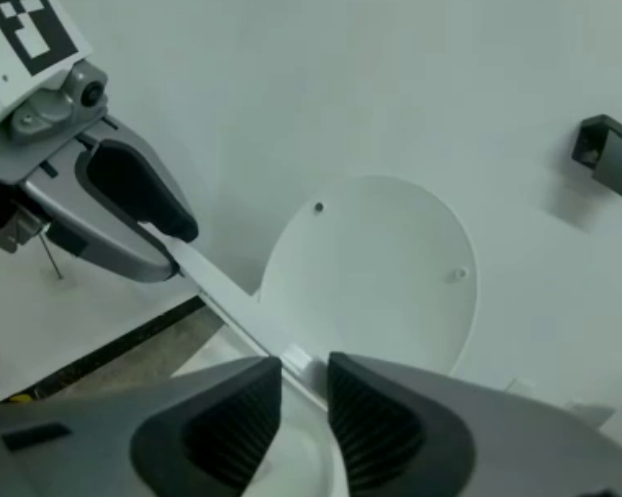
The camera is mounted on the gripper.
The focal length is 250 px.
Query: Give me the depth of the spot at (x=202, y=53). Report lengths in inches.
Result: About 23.3 inches.
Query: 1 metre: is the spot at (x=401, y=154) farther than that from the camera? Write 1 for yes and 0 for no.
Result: 0
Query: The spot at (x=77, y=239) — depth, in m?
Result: Estimated at 0.098 metres.
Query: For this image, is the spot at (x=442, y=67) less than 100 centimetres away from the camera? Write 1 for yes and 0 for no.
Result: 1
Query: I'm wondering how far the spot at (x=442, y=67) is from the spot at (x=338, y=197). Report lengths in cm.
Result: approx 44.4 centimetres
